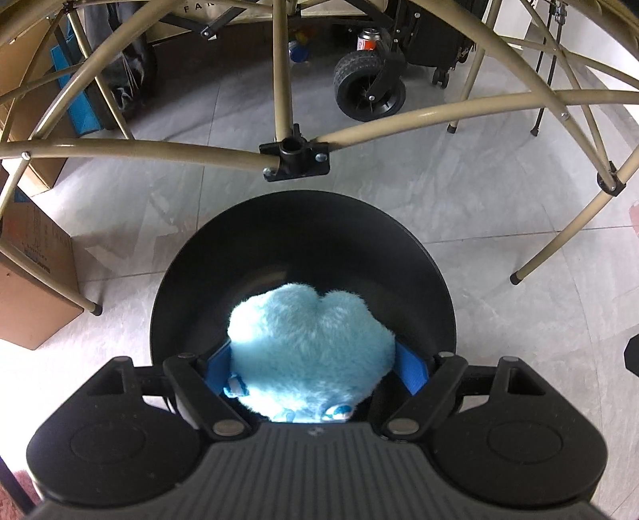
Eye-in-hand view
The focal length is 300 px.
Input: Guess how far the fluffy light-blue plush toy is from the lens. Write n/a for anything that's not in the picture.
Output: 11.6 centimeters
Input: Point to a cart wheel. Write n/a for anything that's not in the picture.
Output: 366,83
